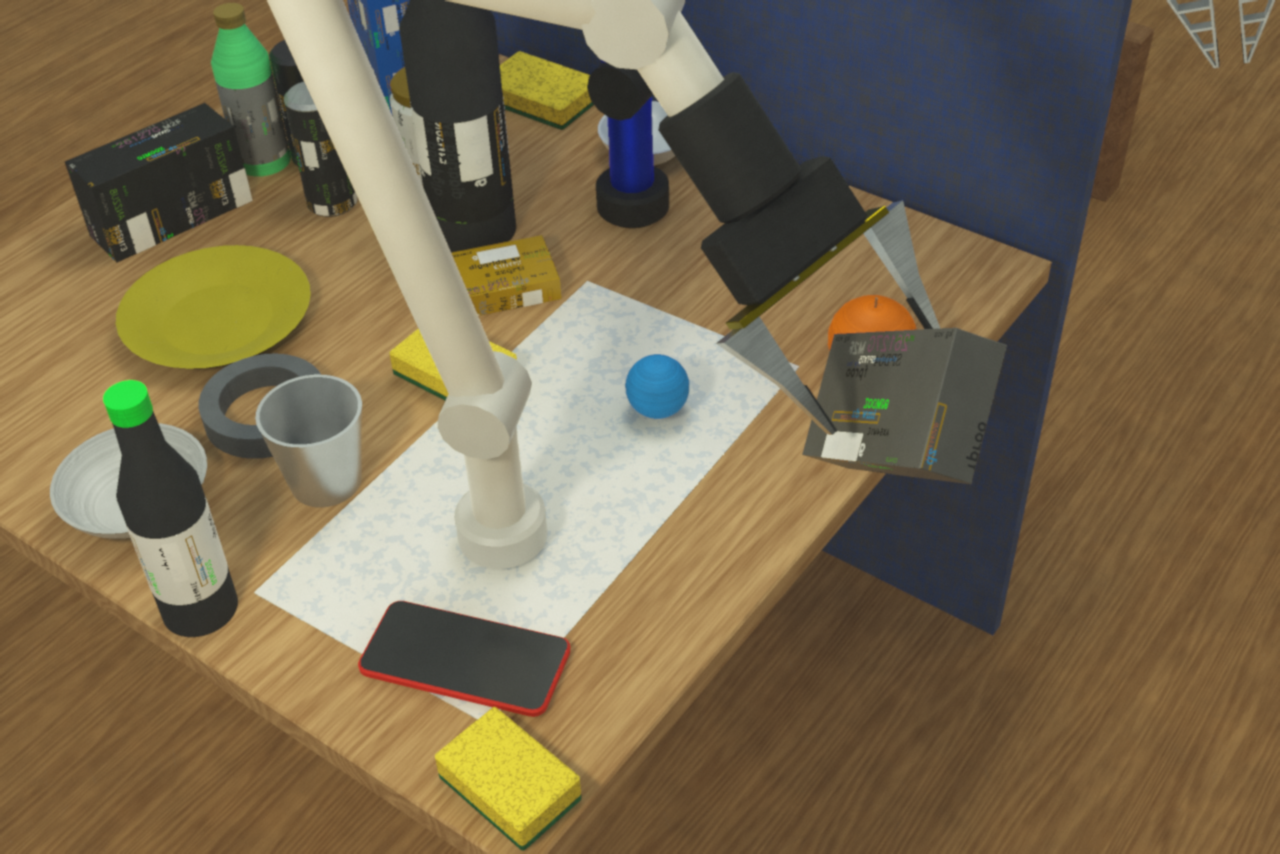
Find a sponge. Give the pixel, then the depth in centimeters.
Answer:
[544, 90], 171.7 centimeters

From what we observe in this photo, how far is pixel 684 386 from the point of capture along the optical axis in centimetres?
134.8

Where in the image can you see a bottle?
(168, 519)

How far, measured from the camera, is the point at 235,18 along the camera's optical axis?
1.552 m

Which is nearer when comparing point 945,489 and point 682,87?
point 682,87

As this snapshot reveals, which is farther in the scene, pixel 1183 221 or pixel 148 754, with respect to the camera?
pixel 1183 221

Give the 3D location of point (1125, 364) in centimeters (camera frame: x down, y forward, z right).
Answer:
(-9.3, 231.1, 72.1)

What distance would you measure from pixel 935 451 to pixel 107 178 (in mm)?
910

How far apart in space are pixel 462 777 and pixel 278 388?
15.35 inches

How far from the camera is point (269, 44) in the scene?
119.92 inches

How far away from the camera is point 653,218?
157.3 cm

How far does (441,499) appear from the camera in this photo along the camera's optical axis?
131.3 centimetres

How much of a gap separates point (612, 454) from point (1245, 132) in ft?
6.056

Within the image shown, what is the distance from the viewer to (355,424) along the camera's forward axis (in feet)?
4.150

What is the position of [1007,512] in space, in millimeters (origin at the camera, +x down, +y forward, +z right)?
(99, 1809, 427)

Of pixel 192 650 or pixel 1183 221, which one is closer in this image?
pixel 192 650

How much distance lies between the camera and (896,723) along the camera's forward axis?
1.866 meters

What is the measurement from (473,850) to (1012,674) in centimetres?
100.5

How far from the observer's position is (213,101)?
2903 mm
